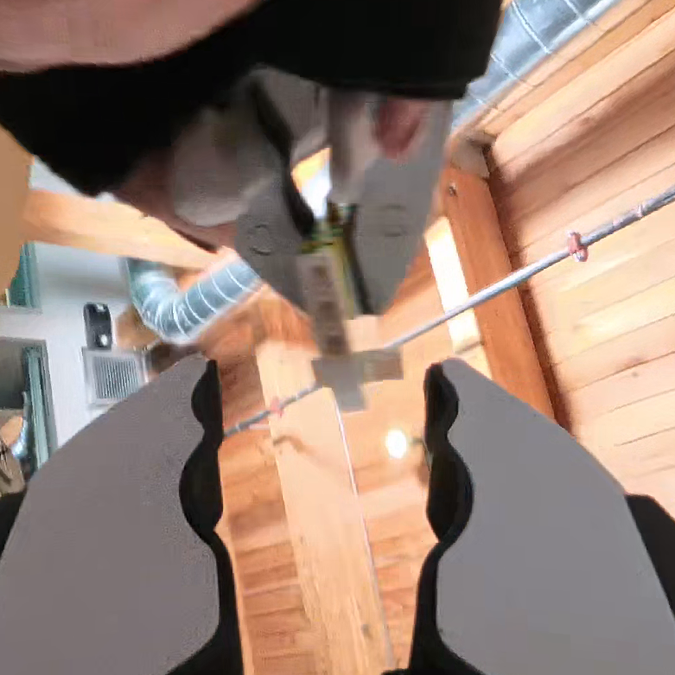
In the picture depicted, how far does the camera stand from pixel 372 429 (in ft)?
11.701

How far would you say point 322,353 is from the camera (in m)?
0.156

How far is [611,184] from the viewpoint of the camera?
2.737 meters

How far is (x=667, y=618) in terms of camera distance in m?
0.073

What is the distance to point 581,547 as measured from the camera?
8.3 cm

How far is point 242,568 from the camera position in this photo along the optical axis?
14.170 feet

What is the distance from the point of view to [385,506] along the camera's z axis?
3.446 meters

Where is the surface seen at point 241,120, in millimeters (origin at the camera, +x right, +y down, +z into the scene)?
(-18, -39, 133)

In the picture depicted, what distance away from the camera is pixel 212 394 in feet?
0.394

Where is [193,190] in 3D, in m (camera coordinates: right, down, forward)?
(-0.025, -0.025, 0.125)

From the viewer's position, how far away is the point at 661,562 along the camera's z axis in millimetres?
81
